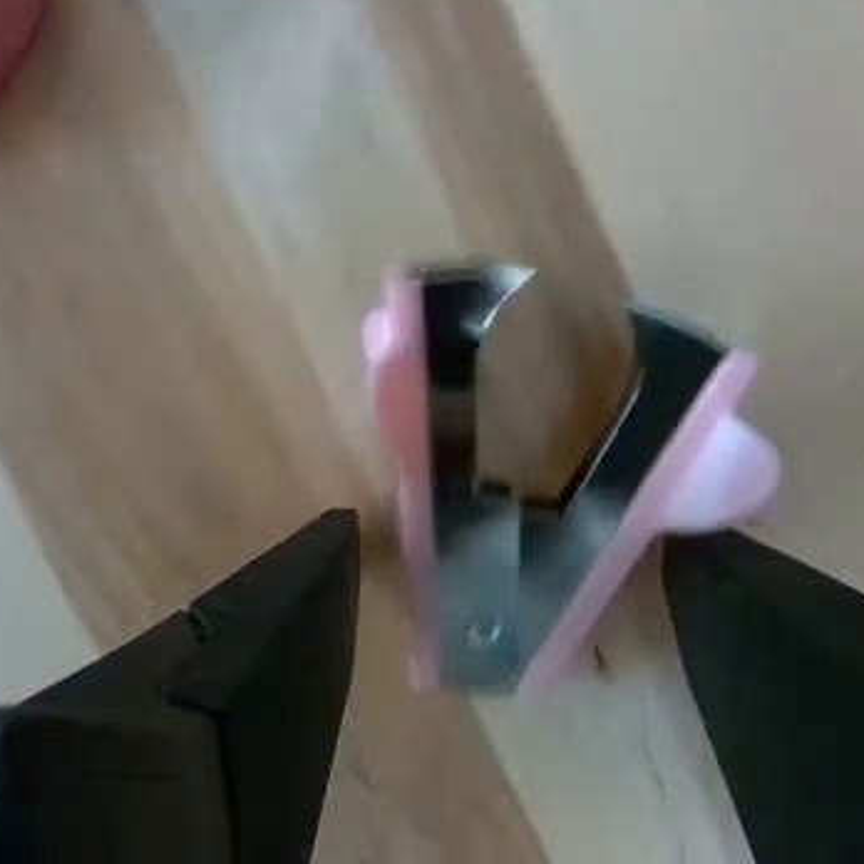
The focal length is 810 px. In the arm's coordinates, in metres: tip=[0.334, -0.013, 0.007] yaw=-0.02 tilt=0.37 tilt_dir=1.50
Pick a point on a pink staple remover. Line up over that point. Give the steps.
Pink staple remover: pixel (520, 564)
Spot straight below the gripper: (520, 564)
Error right in the picture ≈ -0.002 m
Error up in the picture ≈ 0.002 m
Picture right, in the arm's axes = (cos(yaw), sin(yaw)) = (cos(-0.02), sin(-0.02)) = (1.000, -0.020)
Picture up, in the arm's axes = (-sin(yaw), cos(yaw)) = (0.020, 1.000)
Move = error right × picture right + error up × picture up = -0.002 × (1.000, -0.020) + 0.002 × (0.020, 1.000) = (-0.002, 0.002) m
Target = tip + move = (0.334, -0.013) + (-0.002, 0.002) = (0.332, -0.011) m
Length of the move = √((-0.002)² + 0.002²) = 0.003 m
Already lined up (within 0.02 m)? 0.003 < 0.02, so yes
